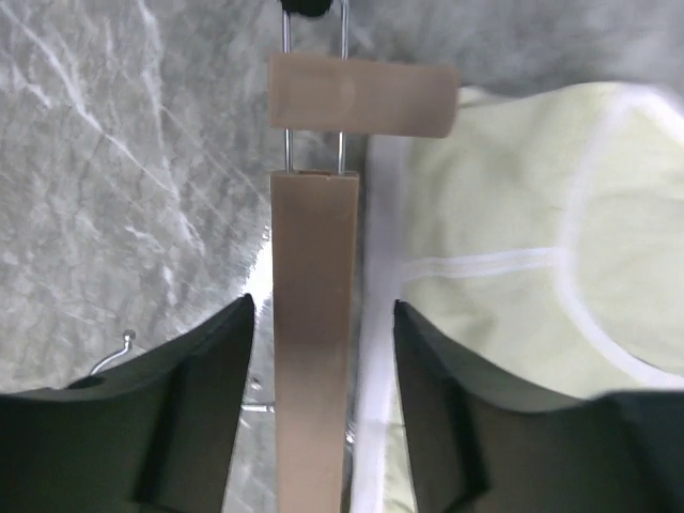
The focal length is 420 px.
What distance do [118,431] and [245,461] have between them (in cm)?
16.7

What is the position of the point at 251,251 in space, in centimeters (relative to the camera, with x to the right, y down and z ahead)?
(-4.0, -0.3, 18.7)

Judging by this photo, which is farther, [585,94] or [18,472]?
[585,94]

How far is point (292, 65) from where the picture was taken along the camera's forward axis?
0.115 m

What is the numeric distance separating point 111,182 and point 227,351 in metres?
0.115

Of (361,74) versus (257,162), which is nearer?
(361,74)

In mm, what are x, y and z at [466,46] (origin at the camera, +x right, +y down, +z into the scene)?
(51, -85, 167)

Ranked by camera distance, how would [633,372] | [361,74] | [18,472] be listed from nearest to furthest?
1. [18,472]
2. [361,74]
3. [633,372]

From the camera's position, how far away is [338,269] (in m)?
0.143

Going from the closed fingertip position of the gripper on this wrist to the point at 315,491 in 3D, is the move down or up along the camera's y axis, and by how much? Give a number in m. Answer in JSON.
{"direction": "down", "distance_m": 0.081}

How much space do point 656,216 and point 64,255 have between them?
0.262 m

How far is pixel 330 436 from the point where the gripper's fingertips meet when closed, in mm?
56

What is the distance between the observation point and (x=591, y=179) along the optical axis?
173 millimetres

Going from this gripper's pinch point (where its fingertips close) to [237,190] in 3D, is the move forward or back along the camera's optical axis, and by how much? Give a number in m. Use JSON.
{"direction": "forward", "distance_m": 0.032}

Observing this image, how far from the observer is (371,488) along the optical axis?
0.206m

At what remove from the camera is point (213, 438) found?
103mm

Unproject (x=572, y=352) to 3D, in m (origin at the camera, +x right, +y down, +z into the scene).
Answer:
(0.105, 0.042, 0.188)

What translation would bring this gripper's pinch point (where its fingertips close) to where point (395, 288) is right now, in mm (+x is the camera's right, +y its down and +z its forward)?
(31, -5, 37)

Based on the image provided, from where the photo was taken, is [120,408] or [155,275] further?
[155,275]

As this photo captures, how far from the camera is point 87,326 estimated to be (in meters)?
0.197

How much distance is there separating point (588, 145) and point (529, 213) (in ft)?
0.116

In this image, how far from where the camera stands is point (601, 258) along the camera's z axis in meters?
0.180

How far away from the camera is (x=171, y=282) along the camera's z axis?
191mm

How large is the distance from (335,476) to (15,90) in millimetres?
213

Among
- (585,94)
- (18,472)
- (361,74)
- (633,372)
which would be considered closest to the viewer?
(18,472)

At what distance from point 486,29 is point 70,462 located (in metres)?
0.187

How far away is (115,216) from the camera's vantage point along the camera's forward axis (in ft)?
0.611
